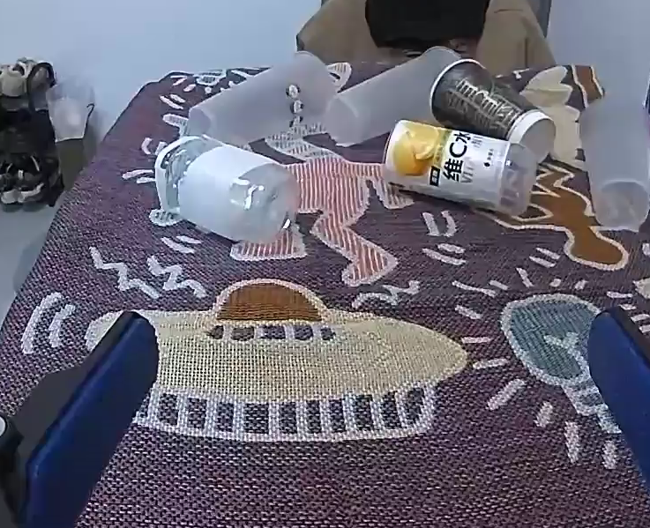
* **depth to pixel <25, 376>:** 0.289 m.
* **Distance (pixel <25, 376>, pixel <277, 198>):** 0.227 m.
* **pixel <105, 99> range from camera:** 1.901 m.
* **depth order pixel <369, 154> vs pixel <217, 197> - farther:** Pixel <369, 154>.
* **z offset pixel <306, 287> from pixel <12, 346>:** 0.083 m.
* **pixel <277, 198> range from camera:** 0.413 m.
